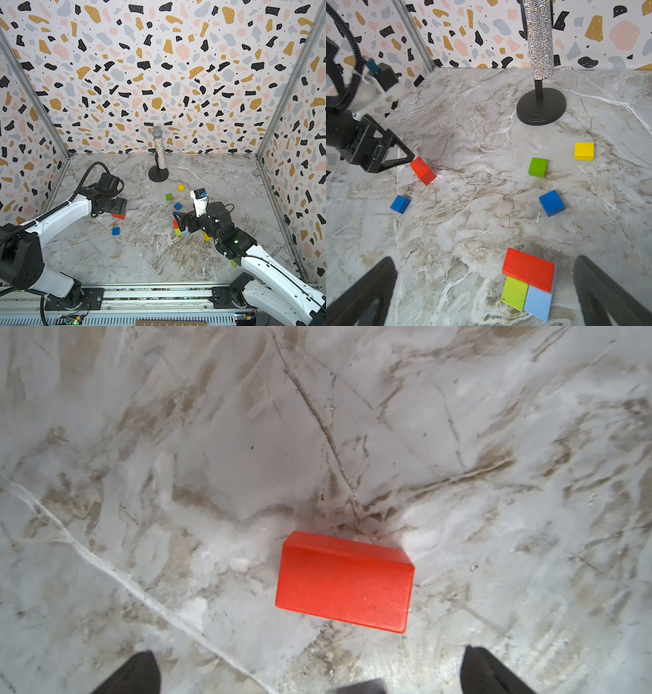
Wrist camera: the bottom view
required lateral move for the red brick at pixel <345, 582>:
Right.
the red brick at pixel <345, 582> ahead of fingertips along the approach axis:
5.7 centimeters.
